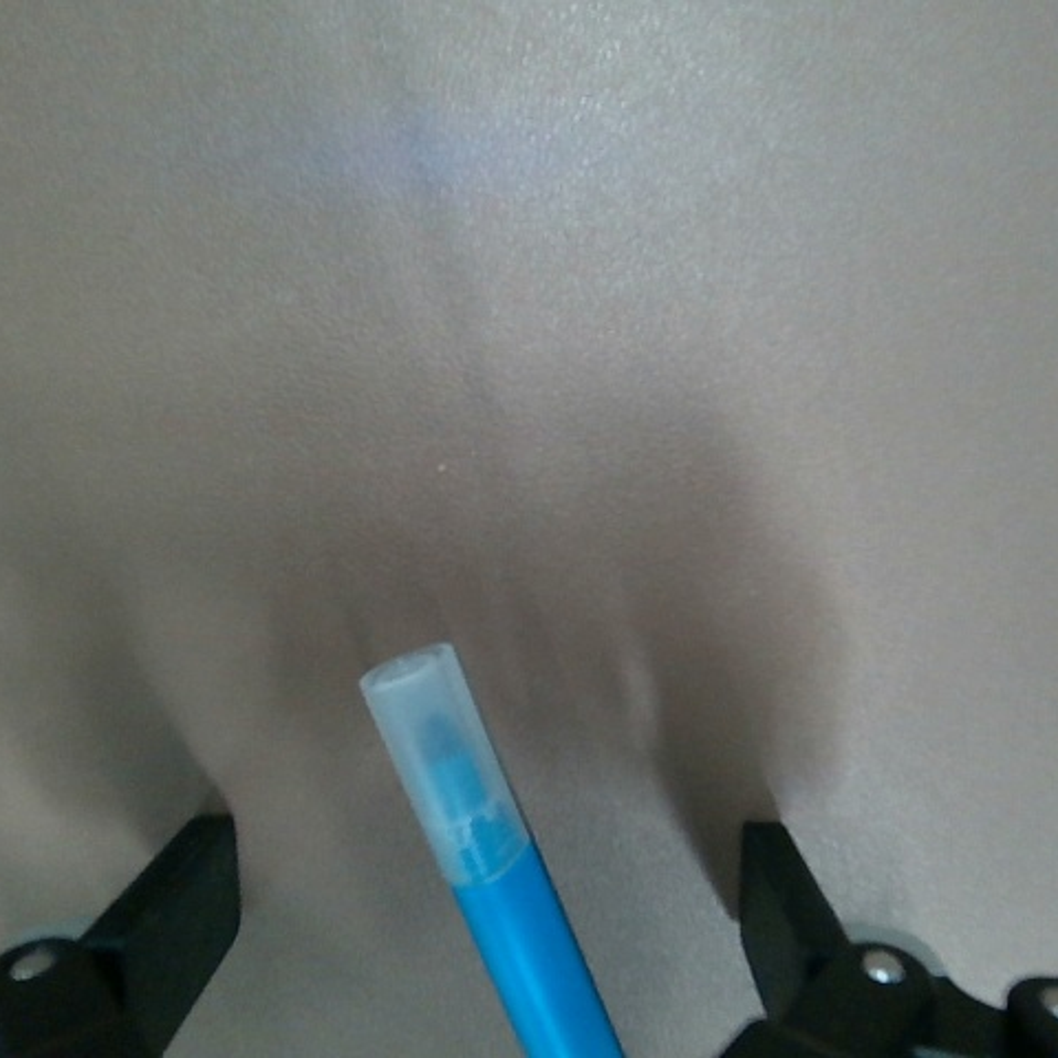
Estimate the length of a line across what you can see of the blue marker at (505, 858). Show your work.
Real span ≈ 1.5 cm
Edges: (450, 882), (535, 846)
Span in pixels = √((535 - 450)² + (882 - 846)²) = 92 px
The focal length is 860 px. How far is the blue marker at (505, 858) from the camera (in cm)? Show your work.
Distance from the camera = focal length × real span / span in pixels = 860 × 1.5 / 92 = 14.0 cm
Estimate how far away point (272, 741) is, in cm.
14.1
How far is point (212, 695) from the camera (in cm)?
14.0
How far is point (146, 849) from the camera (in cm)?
14.4
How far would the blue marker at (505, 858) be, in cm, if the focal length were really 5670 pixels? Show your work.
Distance from the camera = focal length × real span / span in pixels = 5670 × 1.5 / 92 = 92.4 cm
